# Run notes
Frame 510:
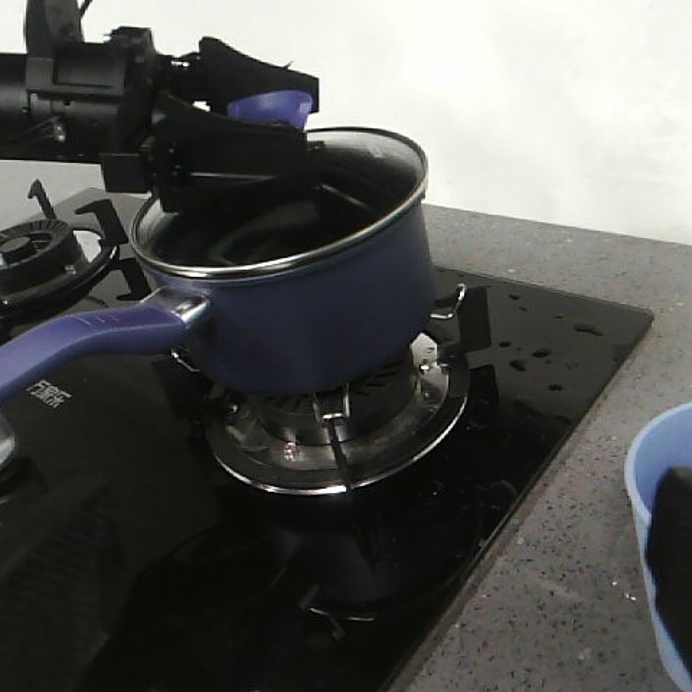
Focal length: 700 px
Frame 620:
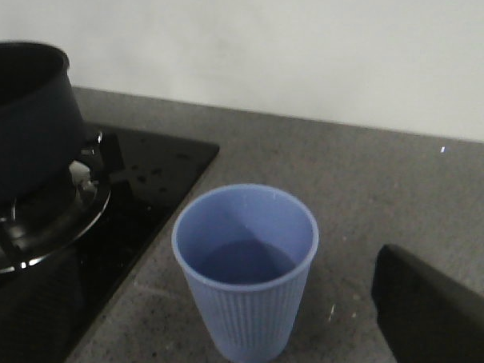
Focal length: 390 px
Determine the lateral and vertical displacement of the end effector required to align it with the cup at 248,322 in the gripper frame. The move is 10 millimeters right and 81 millimeters down.
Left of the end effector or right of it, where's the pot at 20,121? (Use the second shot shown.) Left.
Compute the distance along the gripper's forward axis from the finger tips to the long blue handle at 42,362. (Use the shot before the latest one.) It's 163 millimeters.
